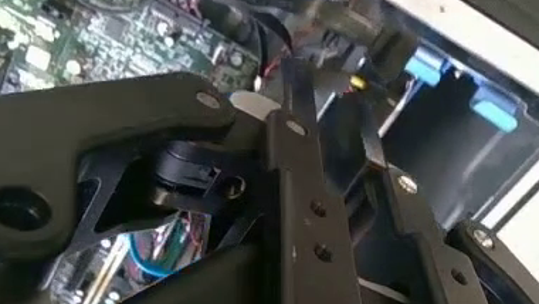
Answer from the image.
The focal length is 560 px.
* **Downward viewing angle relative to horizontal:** 60°
